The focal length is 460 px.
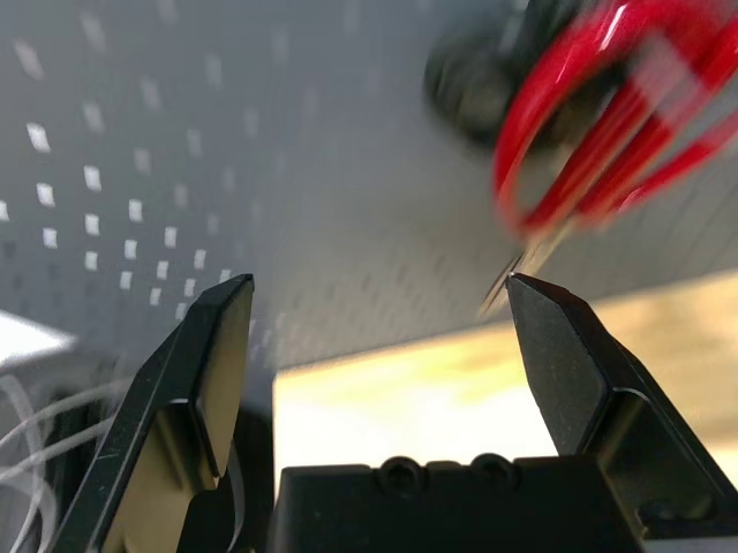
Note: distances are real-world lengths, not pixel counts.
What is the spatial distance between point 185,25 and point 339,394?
323 mm

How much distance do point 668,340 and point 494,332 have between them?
0.430 feet

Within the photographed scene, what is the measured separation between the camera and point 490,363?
37.7 cm

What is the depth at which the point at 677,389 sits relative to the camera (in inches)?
13.07

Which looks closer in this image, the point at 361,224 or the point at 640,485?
the point at 640,485

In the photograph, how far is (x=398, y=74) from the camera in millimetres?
166

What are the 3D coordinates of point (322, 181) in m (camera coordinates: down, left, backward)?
(-0.045, 0.021, -0.210)

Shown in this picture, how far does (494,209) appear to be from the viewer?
246mm

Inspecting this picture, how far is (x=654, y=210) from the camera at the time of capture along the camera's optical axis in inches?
10.57

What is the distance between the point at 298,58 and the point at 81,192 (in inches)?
4.60

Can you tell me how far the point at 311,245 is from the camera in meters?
0.253

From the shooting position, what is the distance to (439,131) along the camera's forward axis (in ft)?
0.635

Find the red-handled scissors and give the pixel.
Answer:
(588, 139)

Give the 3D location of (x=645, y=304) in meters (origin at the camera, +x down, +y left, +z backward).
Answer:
(0.022, -0.224, -0.365)

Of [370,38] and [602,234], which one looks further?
[602,234]

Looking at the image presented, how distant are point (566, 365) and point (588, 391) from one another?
0.034 feet

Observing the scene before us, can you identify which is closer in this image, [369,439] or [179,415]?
[179,415]

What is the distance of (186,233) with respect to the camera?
0.229 meters
